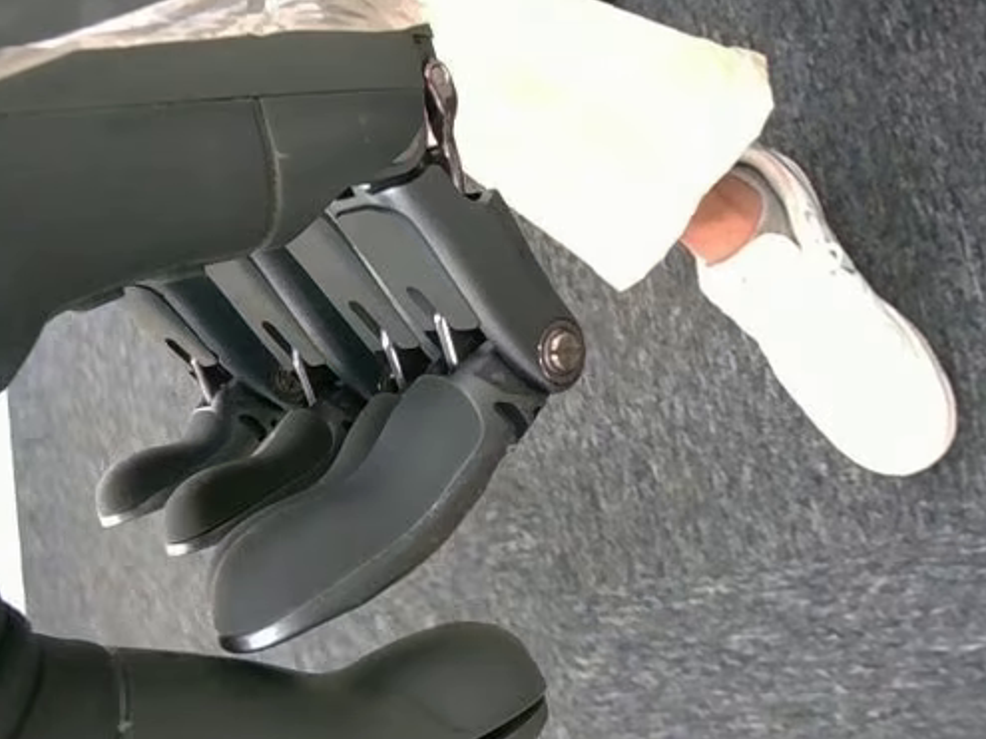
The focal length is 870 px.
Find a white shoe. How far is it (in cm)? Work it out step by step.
Position in the image: (853, 361)
Opposite edges: (770, 359), (868, 287)
Size in pixels = √((868 - 770)² + (359 - 287)²) = 122 px
True size ≈ 8.2 cm
Depth = focal length · true size / size in pixels = 870 · 8.2 / 122 = 58.5 cm
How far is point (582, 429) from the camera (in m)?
0.782
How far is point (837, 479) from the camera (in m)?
0.653
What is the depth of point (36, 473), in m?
1.331
